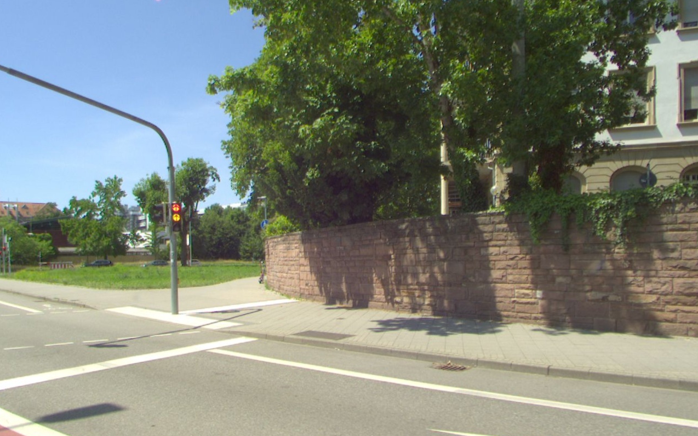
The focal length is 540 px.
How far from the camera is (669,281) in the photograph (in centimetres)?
992

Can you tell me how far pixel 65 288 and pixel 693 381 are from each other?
26.4 meters

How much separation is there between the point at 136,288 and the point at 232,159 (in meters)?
21.4

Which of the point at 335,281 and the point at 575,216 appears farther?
the point at 335,281

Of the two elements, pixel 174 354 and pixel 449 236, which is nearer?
pixel 174 354

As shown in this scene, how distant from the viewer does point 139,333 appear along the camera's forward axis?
11320mm

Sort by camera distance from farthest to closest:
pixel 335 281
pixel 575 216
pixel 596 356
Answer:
pixel 335 281 → pixel 575 216 → pixel 596 356

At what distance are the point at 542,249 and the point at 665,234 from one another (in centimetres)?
213

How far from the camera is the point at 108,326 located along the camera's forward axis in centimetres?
1272

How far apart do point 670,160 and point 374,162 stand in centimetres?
1963

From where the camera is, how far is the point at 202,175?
52.8 meters

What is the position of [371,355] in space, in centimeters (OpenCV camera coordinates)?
(36, 223, 899)

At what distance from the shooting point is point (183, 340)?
1047 cm

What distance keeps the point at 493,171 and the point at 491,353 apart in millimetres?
22469

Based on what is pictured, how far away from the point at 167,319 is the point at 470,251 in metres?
8.12

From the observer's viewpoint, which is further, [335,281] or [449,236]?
[335,281]

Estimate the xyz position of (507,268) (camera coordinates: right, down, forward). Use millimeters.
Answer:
(3391, 1062, 11878)

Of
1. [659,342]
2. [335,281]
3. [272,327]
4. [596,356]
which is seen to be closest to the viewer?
[596,356]

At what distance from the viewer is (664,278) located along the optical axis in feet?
32.7

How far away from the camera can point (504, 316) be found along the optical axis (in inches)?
469

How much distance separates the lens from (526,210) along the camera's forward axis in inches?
452

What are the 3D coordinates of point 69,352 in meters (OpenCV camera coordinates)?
(-4.83, 2.22, 8.77)

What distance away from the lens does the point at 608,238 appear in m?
10.5
